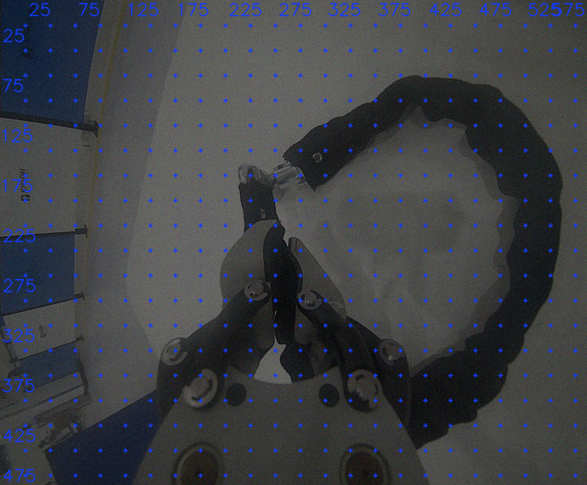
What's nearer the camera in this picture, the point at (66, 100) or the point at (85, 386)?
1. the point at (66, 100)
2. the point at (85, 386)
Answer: 1. the point at (66, 100)
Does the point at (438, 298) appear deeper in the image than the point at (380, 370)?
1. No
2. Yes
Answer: 2. Yes
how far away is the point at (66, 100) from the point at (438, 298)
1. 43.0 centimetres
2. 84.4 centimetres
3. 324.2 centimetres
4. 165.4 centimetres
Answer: 3. 324.2 centimetres
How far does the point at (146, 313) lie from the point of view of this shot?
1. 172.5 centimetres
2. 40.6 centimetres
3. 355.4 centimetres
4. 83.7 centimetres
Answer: 2. 40.6 centimetres
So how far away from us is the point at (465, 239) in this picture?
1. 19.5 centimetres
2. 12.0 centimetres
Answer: 2. 12.0 centimetres
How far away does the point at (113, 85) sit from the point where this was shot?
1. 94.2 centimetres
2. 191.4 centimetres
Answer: 2. 191.4 centimetres
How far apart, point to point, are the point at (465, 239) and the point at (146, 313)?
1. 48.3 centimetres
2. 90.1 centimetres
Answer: 1. 48.3 centimetres
